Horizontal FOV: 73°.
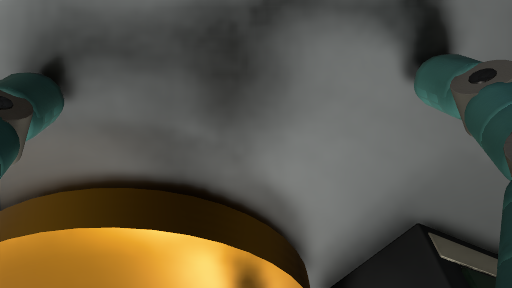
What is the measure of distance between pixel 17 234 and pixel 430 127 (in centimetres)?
20.8

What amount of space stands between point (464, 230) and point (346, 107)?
0.143 metres

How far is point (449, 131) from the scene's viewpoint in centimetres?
17.7

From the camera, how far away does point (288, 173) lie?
0.624 ft

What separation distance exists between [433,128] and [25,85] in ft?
0.593

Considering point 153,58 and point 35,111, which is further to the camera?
point 153,58

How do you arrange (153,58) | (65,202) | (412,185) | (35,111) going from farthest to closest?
(412,185), (65,202), (153,58), (35,111)

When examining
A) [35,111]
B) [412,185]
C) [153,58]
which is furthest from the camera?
[412,185]

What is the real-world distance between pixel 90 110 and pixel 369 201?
0.161 meters

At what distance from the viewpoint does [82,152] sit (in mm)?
172

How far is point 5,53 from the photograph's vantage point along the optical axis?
13.8 cm

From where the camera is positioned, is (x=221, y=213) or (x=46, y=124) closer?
(x=46, y=124)

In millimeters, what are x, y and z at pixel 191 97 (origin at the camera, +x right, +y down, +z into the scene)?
(-29, -21, 156)

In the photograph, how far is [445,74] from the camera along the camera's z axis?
127mm

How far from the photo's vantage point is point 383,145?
18.1 centimetres

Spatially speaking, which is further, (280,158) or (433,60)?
(280,158)

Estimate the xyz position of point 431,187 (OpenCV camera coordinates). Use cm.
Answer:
(10.4, 2.6, 20.4)

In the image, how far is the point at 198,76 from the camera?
14.9cm

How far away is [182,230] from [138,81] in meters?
0.074

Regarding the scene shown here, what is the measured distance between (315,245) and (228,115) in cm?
12.3

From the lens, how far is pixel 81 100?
0.503ft

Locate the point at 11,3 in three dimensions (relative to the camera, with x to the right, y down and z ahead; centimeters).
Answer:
(-8.9, -5.1, 12.6)

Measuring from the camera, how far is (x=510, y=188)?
81 mm
